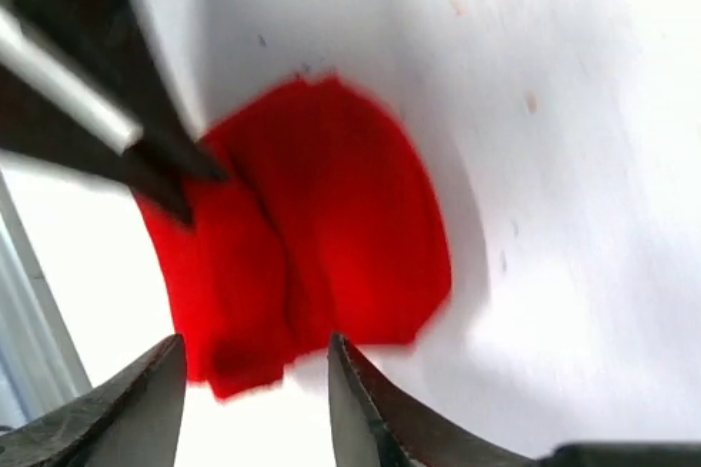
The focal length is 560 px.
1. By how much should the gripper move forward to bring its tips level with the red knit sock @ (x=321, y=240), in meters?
That'd be 0.028 m.
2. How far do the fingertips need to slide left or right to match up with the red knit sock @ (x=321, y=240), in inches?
0.7 in right, more or less.
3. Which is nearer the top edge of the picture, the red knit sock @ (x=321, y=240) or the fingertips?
The red knit sock @ (x=321, y=240) is closer to the top edge than the fingertips.
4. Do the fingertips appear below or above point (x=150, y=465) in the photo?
The fingertips appear above point (x=150, y=465) in the photo.
